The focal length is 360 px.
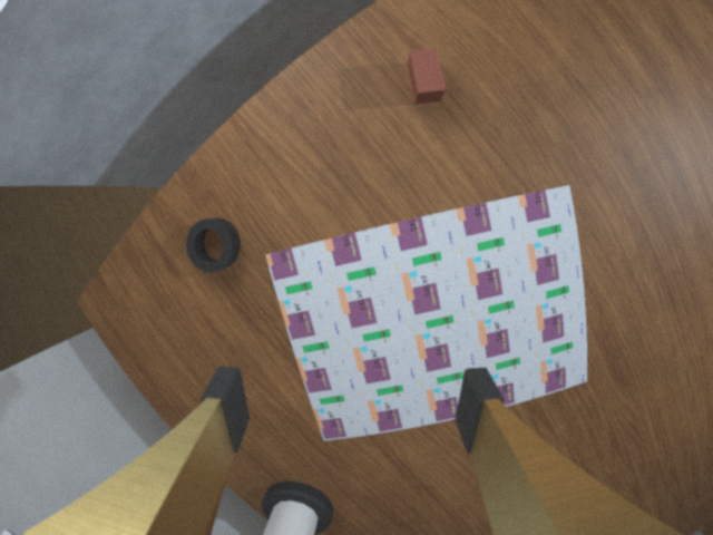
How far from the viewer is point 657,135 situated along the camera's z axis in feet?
0.89

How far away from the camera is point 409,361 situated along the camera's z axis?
336 millimetres

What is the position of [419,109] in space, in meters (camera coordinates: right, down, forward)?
(0.056, -0.140, 0.296)

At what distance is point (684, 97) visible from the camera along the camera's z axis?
0.26 metres

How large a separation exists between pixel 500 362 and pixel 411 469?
0.16m

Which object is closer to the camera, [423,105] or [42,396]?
[423,105]

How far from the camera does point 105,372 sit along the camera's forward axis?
49.9 cm

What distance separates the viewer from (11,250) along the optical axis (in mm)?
1450

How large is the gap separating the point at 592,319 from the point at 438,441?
0.682 feet

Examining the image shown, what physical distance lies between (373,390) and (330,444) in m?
0.09

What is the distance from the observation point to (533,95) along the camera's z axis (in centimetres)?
28.2

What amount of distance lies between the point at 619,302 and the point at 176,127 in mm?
767

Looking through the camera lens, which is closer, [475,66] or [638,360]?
[475,66]

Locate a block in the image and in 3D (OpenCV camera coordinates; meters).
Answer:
(426, 76), at (0.056, -0.154, 0.258)

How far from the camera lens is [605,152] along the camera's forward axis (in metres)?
0.28

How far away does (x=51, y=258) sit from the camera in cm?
141.4

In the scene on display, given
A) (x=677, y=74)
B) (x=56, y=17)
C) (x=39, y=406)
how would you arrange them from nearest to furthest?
(x=56, y=17) → (x=677, y=74) → (x=39, y=406)

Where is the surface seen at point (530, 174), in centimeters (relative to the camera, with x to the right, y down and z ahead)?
(16.0, -8.5, 29.5)
